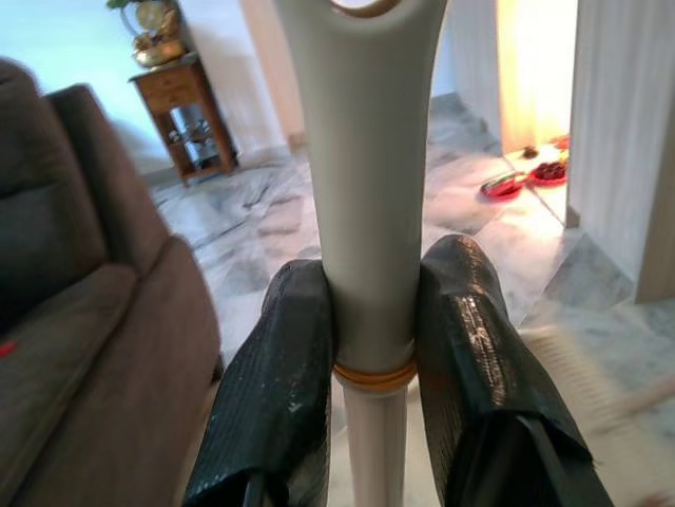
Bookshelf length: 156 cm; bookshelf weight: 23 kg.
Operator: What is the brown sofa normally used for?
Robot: Sitting and relaxing
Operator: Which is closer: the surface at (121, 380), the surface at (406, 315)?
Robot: the surface at (406, 315)
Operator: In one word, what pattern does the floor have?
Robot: Marbled
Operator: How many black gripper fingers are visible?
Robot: There are two black gripper fingers.
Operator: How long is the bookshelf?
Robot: 156 cm
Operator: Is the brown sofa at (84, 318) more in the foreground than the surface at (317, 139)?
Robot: nope
